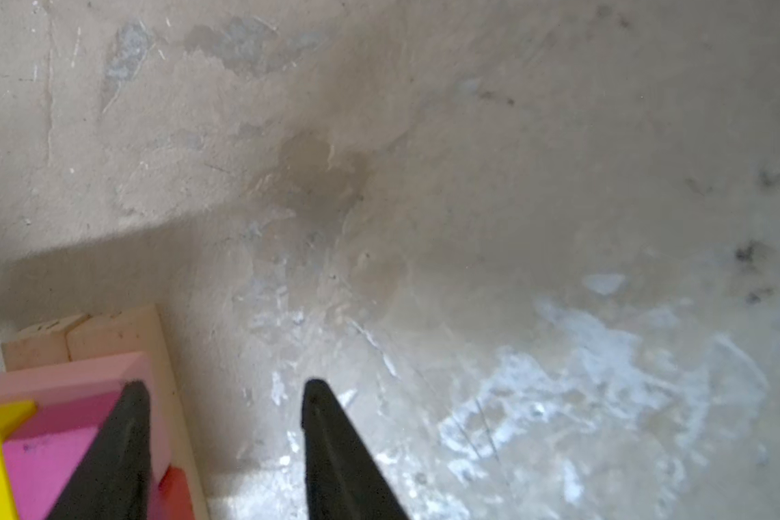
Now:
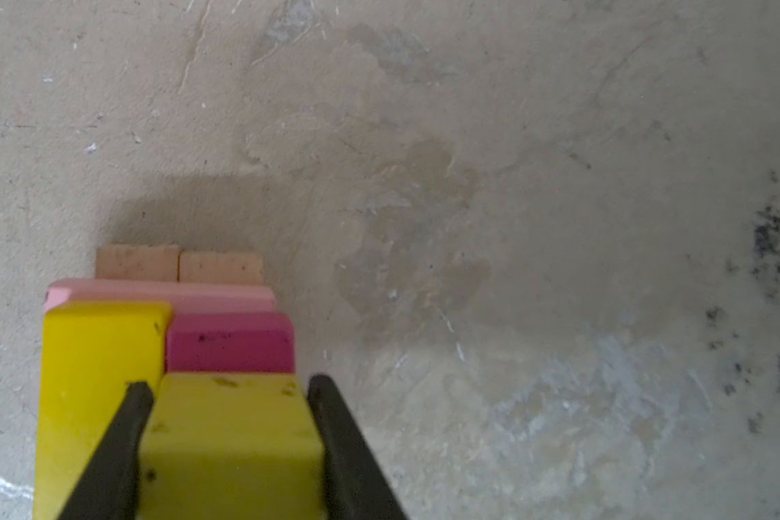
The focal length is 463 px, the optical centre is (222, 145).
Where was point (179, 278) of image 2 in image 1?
[70, 358]
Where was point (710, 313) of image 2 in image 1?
[742, 253]
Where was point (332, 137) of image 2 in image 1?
[196, 163]
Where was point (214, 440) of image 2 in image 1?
out of view
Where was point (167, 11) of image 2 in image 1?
[18, 88]
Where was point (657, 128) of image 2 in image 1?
[605, 16]
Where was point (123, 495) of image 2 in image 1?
on the gripper
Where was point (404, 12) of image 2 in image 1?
out of view
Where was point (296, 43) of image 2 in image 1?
[137, 75]
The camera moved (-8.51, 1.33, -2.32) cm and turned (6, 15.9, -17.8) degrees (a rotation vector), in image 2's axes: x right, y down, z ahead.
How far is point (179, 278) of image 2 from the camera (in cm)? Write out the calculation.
Match in image 1: (70, 358)
Lens distortion: small, but non-square pixels can throw off triangulation
Depth by eye ≈ 13.4 cm
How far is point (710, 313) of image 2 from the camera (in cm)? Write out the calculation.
Match in image 1: (742, 253)
Lens distortion: small, but non-square pixels can throw off triangulation
Depth by eye ≈ 14.6 cm
